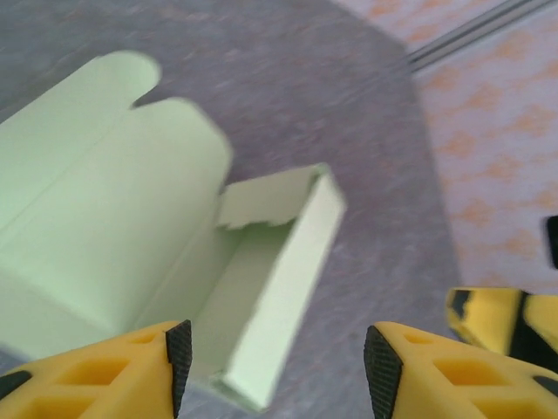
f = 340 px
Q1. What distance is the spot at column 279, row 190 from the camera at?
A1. 25.8 centimetres

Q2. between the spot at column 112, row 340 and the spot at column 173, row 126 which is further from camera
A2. The spot at column 173, row 126

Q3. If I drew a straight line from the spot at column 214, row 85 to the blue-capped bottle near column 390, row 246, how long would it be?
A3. I don't see a blue-capped bottle.

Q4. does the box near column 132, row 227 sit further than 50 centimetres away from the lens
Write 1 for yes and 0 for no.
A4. 0

